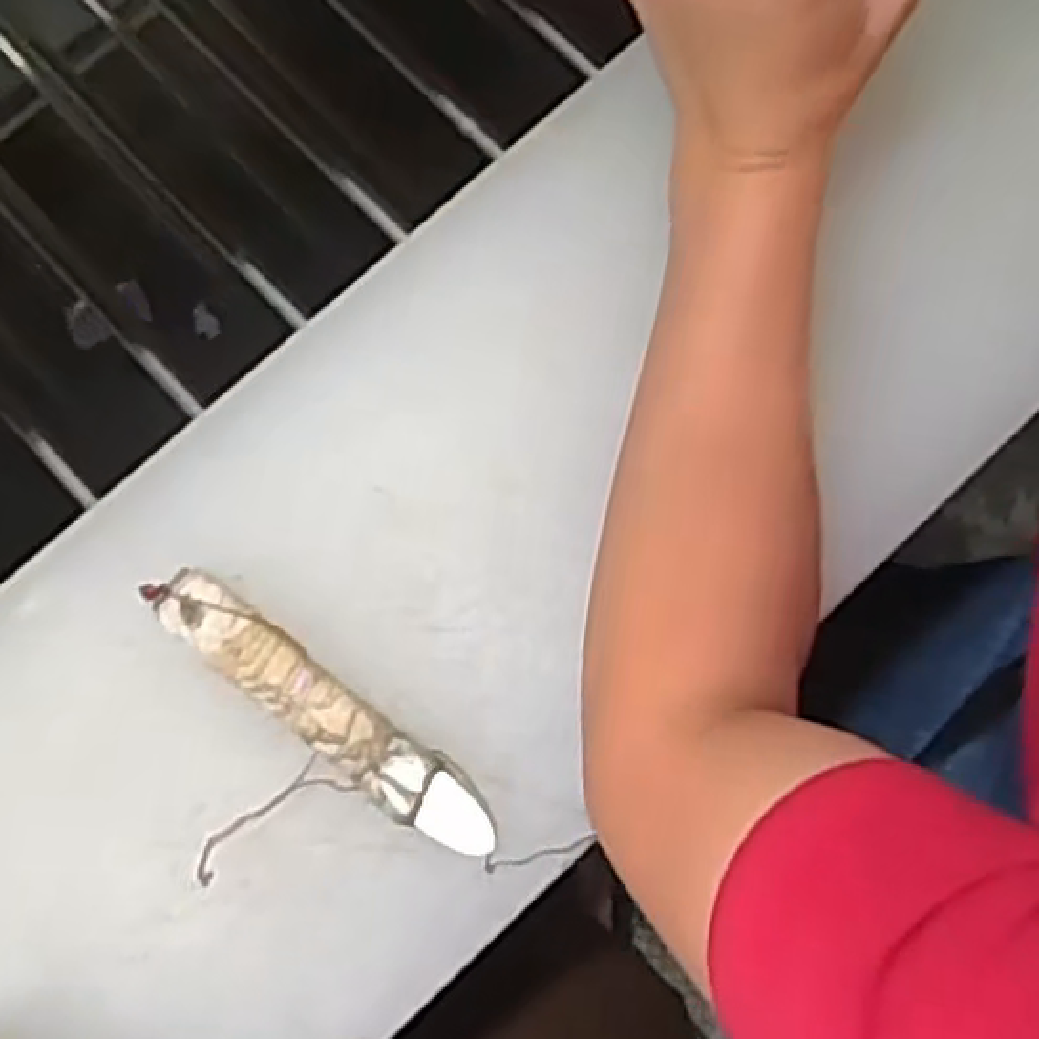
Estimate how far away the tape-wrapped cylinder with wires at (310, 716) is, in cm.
48.4
